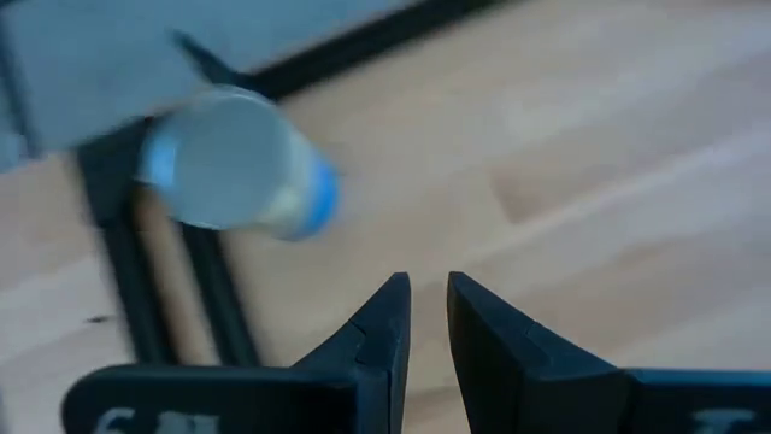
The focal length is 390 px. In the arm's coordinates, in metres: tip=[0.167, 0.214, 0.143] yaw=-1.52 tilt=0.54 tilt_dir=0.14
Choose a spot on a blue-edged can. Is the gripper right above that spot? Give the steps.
Blue-edged can: pixel (229, 157)
Going straight down, the gripper lands at: (417, 293)
Gap right in the picture ≈ -0.089 m
Gap up in the picture ≈ 0.063 m
Picture right, in the arm's axes = (cos(yaw), sin(yaw)) = (cos(-1.52), sin(-1.52)) = (0.051, -0.999)
Picture up, in the arm's axes = (-sin(yaw), cos(yaw)) = (0.999, 0.051)
Move = gap right × picture right + gap up × picture up = -0.089 × (0.051, -0.999) + 0.063 × (0.999, 0.051) = (0.058, 0.092) m
Goal = tip + move = (0.167, 0.214) + (0.058, 0.092) = (0.225, 0.306) m
Distance to move = √(0.058² + 0.092²) = 0.109 m
Lined up (within 0.02 m)? 0.109 ≥ 0.02, so no
